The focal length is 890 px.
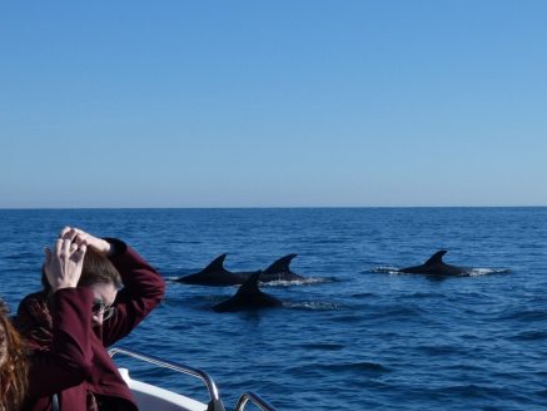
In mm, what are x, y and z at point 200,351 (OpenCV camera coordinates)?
(-1247, 2506, 15236)

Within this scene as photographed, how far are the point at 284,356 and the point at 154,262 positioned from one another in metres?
25.4

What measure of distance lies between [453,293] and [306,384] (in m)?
13.4

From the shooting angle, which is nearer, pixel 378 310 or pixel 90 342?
pixel 90 342

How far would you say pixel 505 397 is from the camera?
37.8 feet

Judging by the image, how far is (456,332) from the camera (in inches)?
683

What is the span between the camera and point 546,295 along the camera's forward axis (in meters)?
24.0

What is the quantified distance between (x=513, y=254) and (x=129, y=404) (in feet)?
143

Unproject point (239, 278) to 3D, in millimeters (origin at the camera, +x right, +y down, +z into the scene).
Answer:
(-1061, 2302, 27836)

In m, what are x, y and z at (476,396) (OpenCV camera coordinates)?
(2.67, 2.51, 11.62)

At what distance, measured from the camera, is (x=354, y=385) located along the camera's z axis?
488 inches

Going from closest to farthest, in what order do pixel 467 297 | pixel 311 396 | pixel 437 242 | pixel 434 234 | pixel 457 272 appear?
pixel 311 396
pixel 467 297
pixel 457 272
pixel 437 242
pixel 434 234

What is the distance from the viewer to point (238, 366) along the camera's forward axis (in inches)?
542

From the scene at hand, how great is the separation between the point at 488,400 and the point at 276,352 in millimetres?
4548

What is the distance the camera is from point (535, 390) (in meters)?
11.9

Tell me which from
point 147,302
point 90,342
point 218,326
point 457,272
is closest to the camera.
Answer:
point 90,342

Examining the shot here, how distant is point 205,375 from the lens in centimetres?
520

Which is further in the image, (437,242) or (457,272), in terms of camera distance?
(437,242)

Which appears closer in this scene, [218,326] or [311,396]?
[311,396]

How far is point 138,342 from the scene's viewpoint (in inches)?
646

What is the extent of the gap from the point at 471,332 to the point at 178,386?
7.36 meters

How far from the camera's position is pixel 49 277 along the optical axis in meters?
3.03

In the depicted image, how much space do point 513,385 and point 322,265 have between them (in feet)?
82.8
